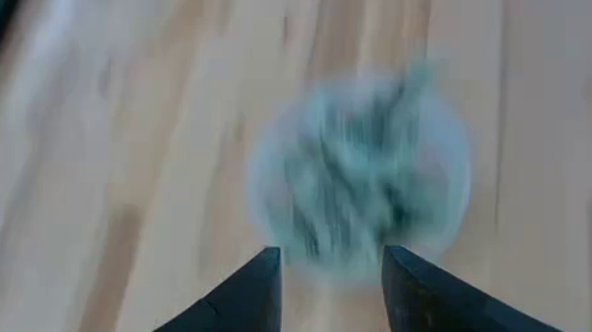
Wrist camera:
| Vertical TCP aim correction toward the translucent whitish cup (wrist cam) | up |
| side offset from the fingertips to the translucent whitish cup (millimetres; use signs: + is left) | -57 |
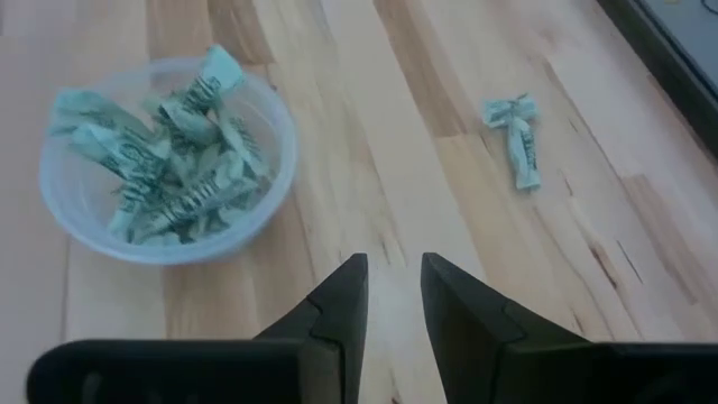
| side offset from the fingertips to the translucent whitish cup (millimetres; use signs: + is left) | 132 |
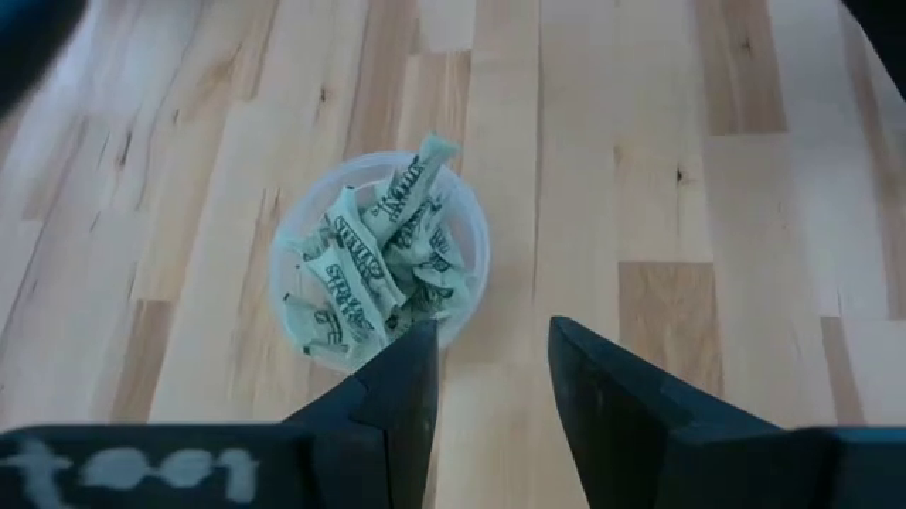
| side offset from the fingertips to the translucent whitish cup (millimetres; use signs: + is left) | 55 |
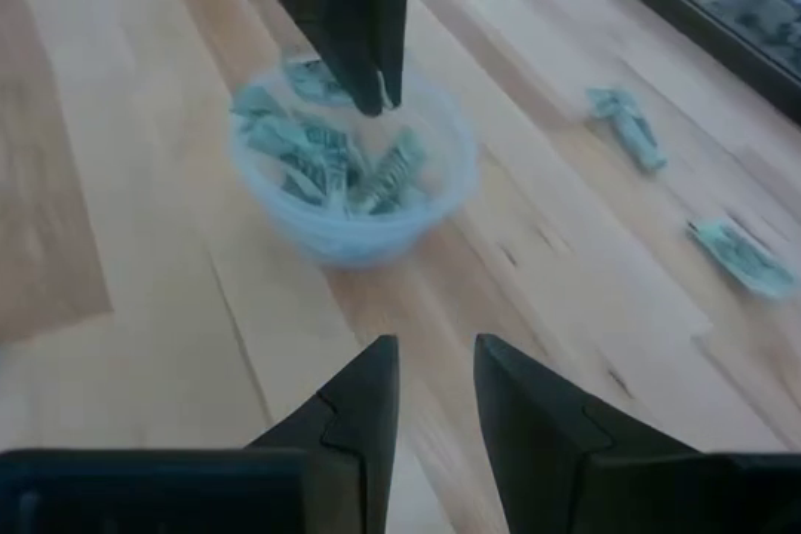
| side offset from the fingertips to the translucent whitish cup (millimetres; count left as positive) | 24 |
